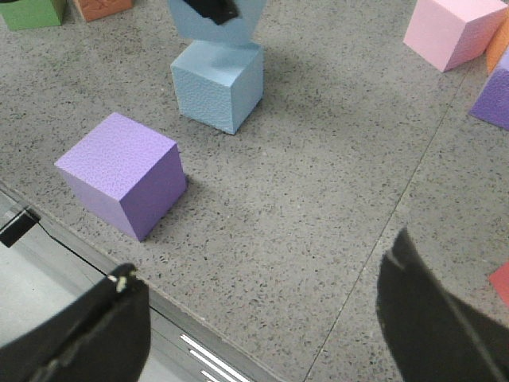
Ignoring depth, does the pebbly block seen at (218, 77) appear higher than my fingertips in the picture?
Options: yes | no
yes
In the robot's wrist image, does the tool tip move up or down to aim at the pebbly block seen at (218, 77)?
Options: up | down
up
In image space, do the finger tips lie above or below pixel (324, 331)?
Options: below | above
above
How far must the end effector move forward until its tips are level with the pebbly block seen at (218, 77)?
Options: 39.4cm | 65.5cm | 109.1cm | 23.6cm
23.6cm
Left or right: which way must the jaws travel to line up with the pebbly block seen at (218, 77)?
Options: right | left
left
